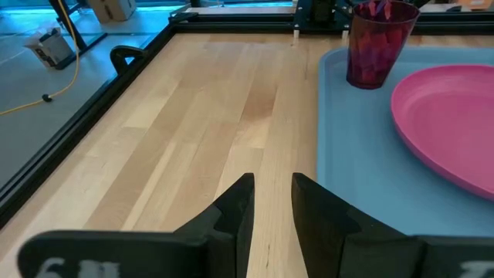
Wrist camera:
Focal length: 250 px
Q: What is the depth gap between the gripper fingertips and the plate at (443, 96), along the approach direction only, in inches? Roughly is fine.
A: 11 in
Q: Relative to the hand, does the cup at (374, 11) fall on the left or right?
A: right
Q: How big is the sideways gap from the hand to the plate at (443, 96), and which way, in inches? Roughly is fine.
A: 11 in right
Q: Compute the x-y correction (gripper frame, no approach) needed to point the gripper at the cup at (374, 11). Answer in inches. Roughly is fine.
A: 7 in right, 4 in up
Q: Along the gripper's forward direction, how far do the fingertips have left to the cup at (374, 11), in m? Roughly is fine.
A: 0.33 m
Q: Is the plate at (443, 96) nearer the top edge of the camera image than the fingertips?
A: yes
